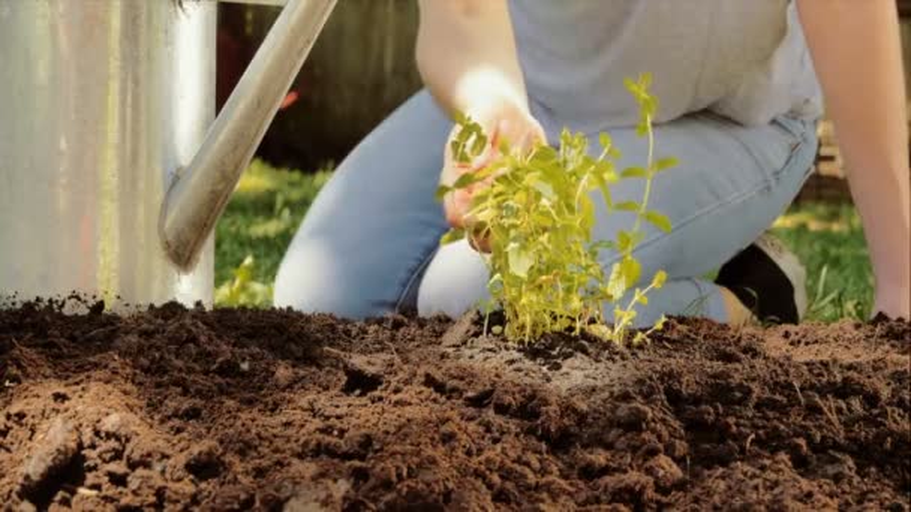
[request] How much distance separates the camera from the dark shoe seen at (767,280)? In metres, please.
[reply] Approximately 3.30 m.
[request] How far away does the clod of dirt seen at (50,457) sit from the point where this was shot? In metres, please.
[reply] Approximately 1.93 m.
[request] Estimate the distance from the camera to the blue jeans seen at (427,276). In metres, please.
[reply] Approximately 3.10 m.
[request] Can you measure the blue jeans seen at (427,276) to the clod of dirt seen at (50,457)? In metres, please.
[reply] Approximately 1.22 m.
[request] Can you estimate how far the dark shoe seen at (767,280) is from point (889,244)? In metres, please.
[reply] Approximately 0.80 m.
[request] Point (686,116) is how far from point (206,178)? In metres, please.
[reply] Approximately 1.18 m.
